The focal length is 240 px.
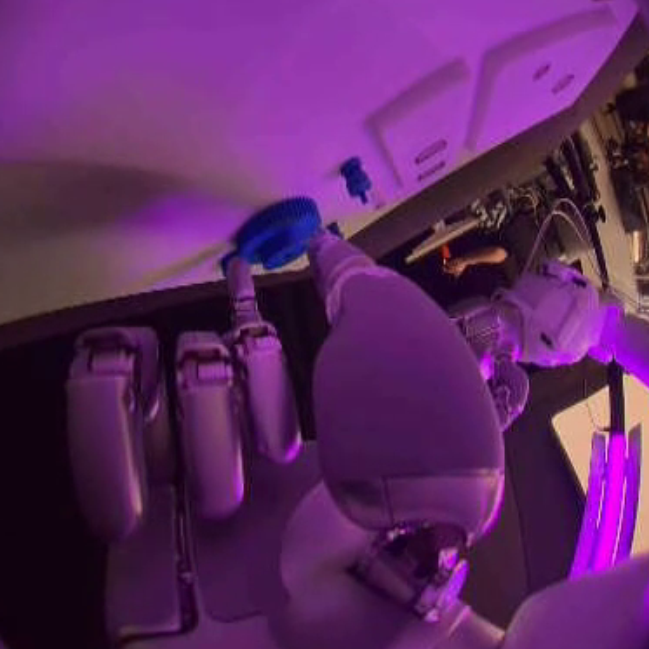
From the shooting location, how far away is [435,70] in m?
0.07

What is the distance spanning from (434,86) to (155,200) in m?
0.12

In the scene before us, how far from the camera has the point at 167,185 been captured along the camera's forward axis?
0.07m

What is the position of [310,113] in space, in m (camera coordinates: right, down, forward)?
(-0.004, -0.063, 0.073)

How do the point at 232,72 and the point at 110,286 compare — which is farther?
the point at 110,286

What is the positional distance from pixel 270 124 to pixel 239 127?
0.039 ft

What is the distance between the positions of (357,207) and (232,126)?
5.98 inches

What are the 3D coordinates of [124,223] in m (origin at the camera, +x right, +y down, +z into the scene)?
(-0.079, -0.031, 0.067)

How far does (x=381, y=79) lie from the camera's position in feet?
0.23

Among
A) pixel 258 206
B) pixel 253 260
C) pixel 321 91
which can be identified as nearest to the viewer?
pixel 321 91

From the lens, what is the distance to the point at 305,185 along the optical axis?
0.12 metres

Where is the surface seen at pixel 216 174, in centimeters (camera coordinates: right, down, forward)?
(-4.2, -4.7, 7.8)

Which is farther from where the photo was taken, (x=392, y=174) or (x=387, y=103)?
(x=392, y=174)

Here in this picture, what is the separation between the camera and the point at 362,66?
0.198 feet

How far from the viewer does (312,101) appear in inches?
2.65

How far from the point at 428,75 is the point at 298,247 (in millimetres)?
112

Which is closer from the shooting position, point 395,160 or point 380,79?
point 380,79

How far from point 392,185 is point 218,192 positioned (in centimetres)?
14.5

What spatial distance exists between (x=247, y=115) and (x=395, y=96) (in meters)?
0.07

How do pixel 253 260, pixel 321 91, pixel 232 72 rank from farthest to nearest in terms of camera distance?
1. pixel 253 260
2. pixel 321 91
3. pixel 232 72

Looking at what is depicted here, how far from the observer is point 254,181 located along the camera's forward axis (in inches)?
3.80

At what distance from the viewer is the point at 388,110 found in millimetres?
87

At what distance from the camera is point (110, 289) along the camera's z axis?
10.0 cm
